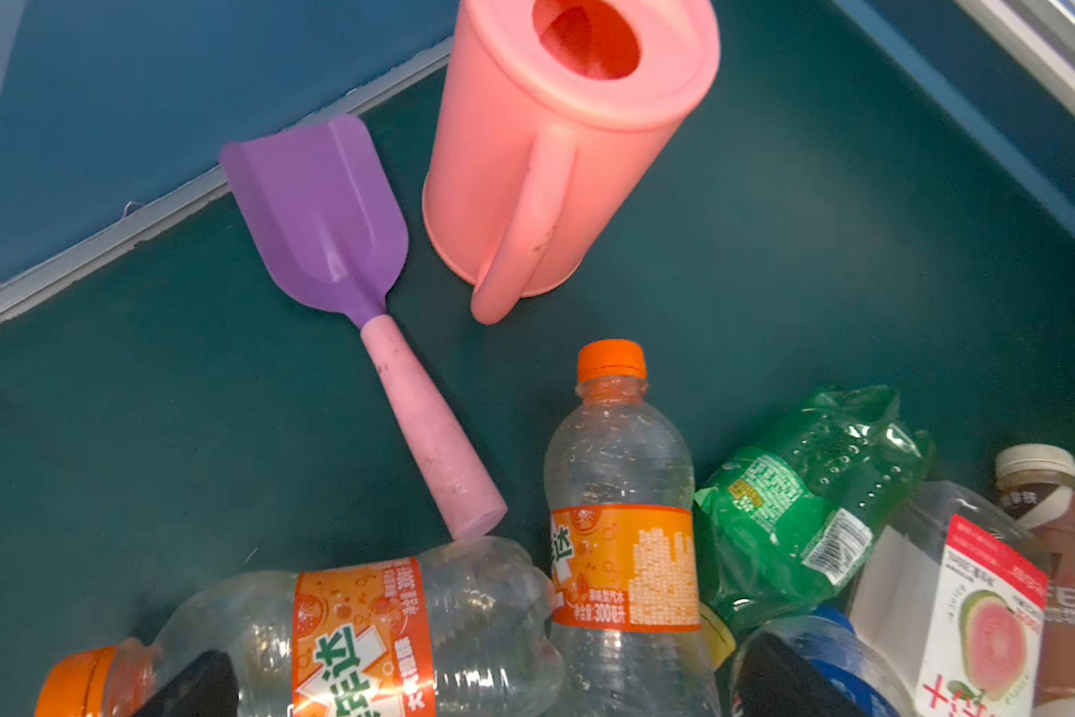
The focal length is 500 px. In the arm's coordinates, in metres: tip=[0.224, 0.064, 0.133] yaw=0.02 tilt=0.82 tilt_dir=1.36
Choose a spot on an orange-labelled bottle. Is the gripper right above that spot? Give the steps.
Orange-labelled bottle: at (363, 661)
Spot straight below the gripper: (423, 634)
Offset right in the picture ≈ -0.018 m
Offset up in the picture ≈ -0.007 m
Picture right, in the arm's axes = (cos(yaw), sin(yaw)) = (cos(0.02), sin(0.02)) = (1.000, 0.020)
Picture up, in the arm's axes = (-sin(yaw), cos(yaw)) = (-0.020, 1.000)
Move = offset right * picture right + offset up * picture up = -0.018 * (1.000, 0.020) + (-0.007) * (-0.020, 1.000) = (-0.018, -0.007) m
Target = tip + move = (0.224, 0.064) + (-0.018, -0.007) = (0.206, 0.057) m
Length of the move = sqrt((-0.018)^2 + (-0.007)^2) = 0.019 m
Lined up (within 0.02 m)? 0.019 < 0.02, so yes
